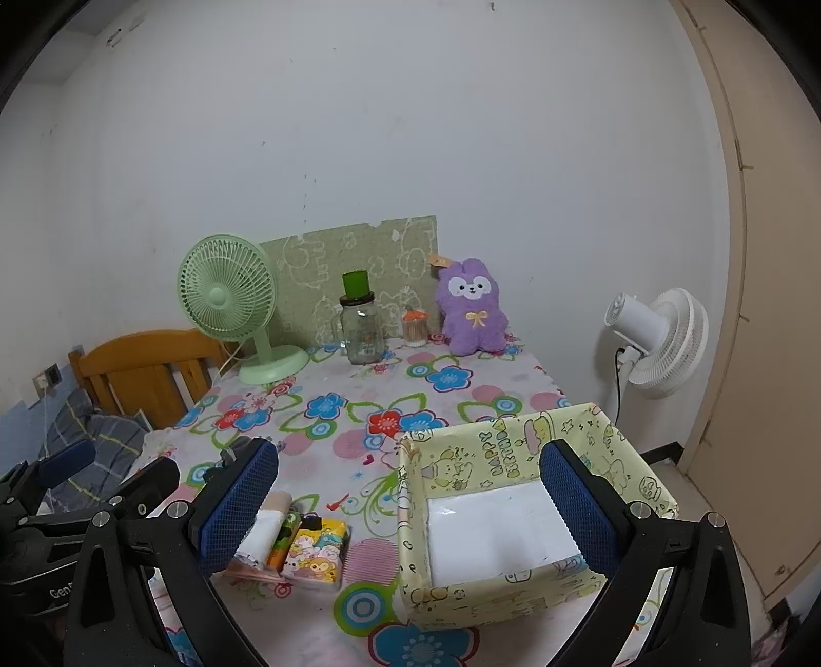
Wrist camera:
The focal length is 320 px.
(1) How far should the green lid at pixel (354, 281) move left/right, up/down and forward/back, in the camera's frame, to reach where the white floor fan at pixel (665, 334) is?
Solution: right 70.8 cm, down 9.7 cm and back 4.1 cm
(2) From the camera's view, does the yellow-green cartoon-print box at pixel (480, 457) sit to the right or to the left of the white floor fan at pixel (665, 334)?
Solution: left
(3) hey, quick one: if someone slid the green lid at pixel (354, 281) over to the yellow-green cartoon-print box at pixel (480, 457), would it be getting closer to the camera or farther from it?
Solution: closer
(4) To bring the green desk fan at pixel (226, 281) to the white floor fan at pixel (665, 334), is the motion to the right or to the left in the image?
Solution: right
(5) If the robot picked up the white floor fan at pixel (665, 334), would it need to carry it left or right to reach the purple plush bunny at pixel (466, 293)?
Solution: left
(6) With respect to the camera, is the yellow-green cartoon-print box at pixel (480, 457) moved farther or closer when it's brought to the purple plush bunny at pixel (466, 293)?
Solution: farther
